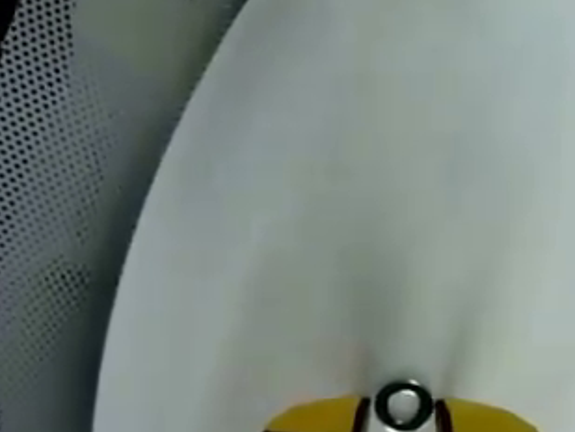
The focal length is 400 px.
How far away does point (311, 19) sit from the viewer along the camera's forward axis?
15.2 centimetres

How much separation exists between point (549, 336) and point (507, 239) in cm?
3.7

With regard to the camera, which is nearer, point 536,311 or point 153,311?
point 536,311

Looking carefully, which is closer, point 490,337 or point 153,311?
point 490,337

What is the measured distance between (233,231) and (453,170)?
79 mm

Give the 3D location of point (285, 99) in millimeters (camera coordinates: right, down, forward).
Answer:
(-2, -44, 146)

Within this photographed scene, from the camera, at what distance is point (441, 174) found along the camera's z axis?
0.410 ft

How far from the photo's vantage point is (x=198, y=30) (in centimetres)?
16.3

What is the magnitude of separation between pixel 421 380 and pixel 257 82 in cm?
12.4

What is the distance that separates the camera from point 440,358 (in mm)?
113

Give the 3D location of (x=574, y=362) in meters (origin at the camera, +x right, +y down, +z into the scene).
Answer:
(0.093, 0.050, 0.099)

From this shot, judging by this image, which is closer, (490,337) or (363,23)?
(490,337)

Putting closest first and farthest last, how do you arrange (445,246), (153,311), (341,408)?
(341,408) < (445,246) < (153,311)

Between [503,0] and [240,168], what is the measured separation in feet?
0.429

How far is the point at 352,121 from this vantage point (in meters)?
0.137

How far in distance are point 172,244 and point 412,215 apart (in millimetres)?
87

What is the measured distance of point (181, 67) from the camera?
16.4 centimetres

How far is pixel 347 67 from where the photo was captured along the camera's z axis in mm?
143

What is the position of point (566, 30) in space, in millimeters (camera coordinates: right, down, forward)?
(113, -83, 124)

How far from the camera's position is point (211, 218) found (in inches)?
5.61

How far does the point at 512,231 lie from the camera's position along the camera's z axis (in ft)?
0.376

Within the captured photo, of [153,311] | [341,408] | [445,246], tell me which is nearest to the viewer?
[341,408]
